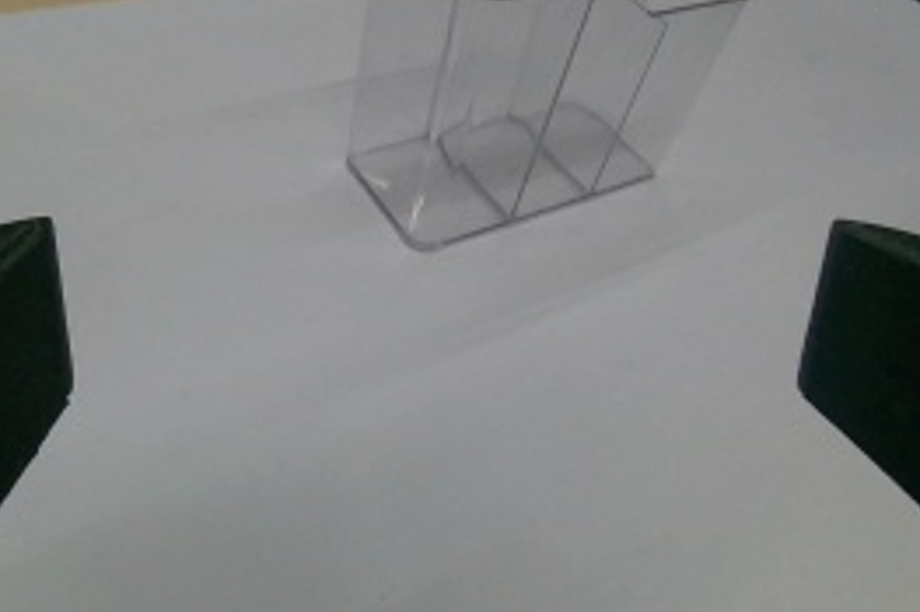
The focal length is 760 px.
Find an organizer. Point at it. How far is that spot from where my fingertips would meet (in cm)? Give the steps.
Where the fingertips would meet: at (453, 251), depth ≈ 11.2 cm
Organizer: at (550, 19), depth ≈ 22.7 cm
Forward = object depth - fingertip depth = 22.7 - 11.2 = 11.5 cm
Right of the fingertips ≈ 4.0 cm
Down from the fingertips ≈ -6.7 cm
Distance = √(forward² + right² + down²) = √(11.5² + 4.0² + (-6.7)²) = 13.9 cm
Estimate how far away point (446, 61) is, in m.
0.229
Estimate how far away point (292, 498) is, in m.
0.205
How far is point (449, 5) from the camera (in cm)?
22.0
